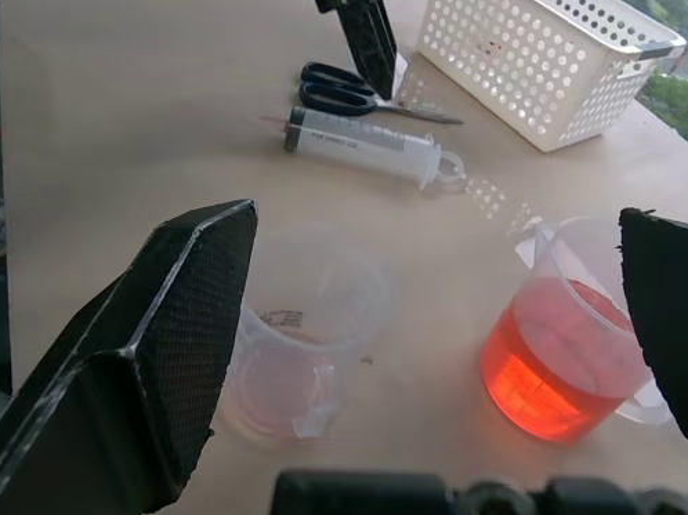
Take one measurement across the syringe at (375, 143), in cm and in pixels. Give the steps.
True size ≈ 3.4 cm
Edges: (369, 169), (380, 127)
Apparent size = √((380 − 369)² + (169 − 127)²) = 43 px
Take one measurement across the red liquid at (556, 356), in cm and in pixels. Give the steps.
True size ≈ 7.4 cm
Edges: (508, 308), (611, 411)
Apparent size = √((611 − 508)² + (411 − 308)²) = 146 px
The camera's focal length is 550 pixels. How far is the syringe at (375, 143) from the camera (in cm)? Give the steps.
Distance = focal length × true size ÷ apparent size = 550 × 3.4 ÷ 43 = 43.5 cm
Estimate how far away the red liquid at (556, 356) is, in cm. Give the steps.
Distance = focal length × true size ÷ apparent size = 550 × 7.4 ÷ 146 = 27.9 cm
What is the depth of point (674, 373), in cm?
8.0
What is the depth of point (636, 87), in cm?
57.4
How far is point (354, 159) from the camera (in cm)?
42.0
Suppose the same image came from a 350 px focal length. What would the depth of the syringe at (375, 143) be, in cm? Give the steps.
Distance = focal length × true size ÷ apparent size = 350 × 3.4 ÷ 43 = 27.7 cm
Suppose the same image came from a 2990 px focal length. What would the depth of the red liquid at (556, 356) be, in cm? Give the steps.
Distance = focal length × true size ÷ apparent size = 2990 × 7.4 ÷ 146 = 151.5 cm
